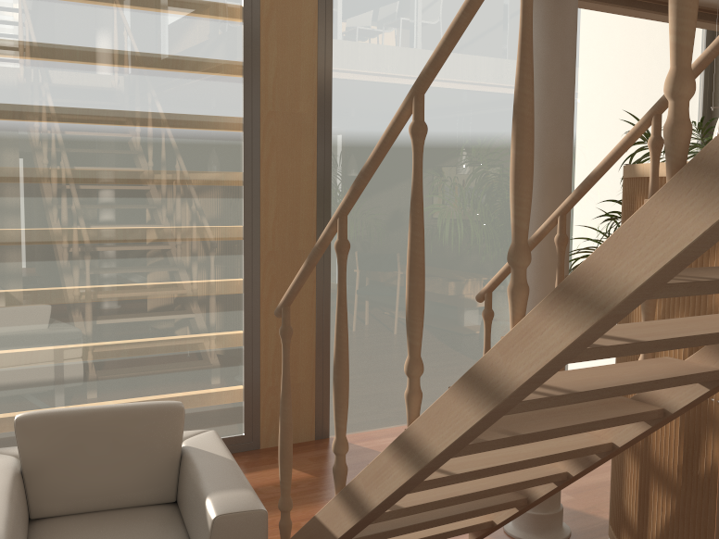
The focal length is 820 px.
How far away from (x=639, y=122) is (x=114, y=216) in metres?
2.74

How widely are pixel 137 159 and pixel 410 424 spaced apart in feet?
8.79

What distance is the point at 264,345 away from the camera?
480 centimetres

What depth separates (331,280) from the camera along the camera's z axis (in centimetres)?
500

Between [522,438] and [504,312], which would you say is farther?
[504,312]

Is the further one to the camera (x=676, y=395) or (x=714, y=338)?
(x=676, y=395)

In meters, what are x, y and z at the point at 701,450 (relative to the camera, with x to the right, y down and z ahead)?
(1.14, 0.60, 2.72)

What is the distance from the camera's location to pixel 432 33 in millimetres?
5191

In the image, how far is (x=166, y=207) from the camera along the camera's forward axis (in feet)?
14.6

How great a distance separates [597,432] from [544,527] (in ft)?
3.00

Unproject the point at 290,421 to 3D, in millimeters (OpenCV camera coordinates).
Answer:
(-251, 555, 3003)

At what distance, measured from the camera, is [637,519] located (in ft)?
10.1

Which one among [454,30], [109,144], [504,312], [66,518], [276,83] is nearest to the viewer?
[454,30]

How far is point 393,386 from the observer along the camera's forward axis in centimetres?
529

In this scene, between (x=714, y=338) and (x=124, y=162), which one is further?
(x=124, y=162)

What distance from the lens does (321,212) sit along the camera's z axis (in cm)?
491

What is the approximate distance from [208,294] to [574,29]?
240 centimetres

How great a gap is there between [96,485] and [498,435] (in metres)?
1.46

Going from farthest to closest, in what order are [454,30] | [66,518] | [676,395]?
1. [66,518]
2. [676,395]
3. [454,30]

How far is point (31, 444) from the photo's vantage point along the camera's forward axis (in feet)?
9.34

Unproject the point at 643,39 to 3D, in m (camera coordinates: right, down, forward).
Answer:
(2.13, -1.73, 6.13)

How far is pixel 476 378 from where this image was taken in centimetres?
196

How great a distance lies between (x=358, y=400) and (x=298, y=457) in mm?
633
